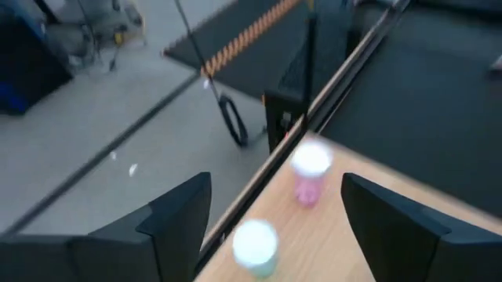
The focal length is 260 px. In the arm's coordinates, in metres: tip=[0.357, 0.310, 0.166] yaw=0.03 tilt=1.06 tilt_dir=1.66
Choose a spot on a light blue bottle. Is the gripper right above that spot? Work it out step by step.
Light blue bottle: at (255, 244)
Spot straight below the gripper: (281, 261)
Error right in the image ≈ -0.014 m
Error up in the image ≈ -0.007 m, ignoring height (the point only appears above the landing spot because of the viewpoint)
Image right, in the arm's axes = (cos(yaw), sin(yaw)) = (cos(0.03), sin(0.03)) = (1.000, 0.030)
Image up, in the arm's axes = (-sin(yaw), cos(yaw)) = (-0.030, 1.000)
Move = error right * image right + error up * image up = -0.014 * (1.000, 0.030) + (-0.007) * (-0.030, 1.000) = (-0.014, -0.007) m
New position = tip + move = (0.357, 0.310) + (-0.014, -0.007) = (0.343, 0.303) m
Length of the move = sqrt((-0.014)^2 + (-0.007)^2) = 0.016 m
Lined up (within 0.02 m)? 0.016 < 0.02, so yes
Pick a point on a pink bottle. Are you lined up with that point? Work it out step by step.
Pink bottle: at (309, 174)
Spot straight below the gripper: (281, 261)
Error right in the image ≈ 0.022 m
Error up in the image ≈ 0.038 m
Image right, in the arm's axes = (cos(yaw), sin(yaw)) = (cos(0.03), sin(0.03)) = (1.000, 0.030)
Image up, in the arm's axes = (-sin(yaw), cos(yaw)) = (-0.030, 1.000)
Move = error right * image right + error up * image up = 0.022 * (1.000, 0.030) + 0.038 * (-0.030, 1.000) = (0.021, 0.039) m
New position = tip + move = (0.357, 0.310) + (0.021, 0.039) = (0.378, 0.349) m
Length of the move = sqrt(0.021^2 + 0.039^2) = 0.044 m
Lined up (within 0.02 m)? 0.044 >= 0.02, so no
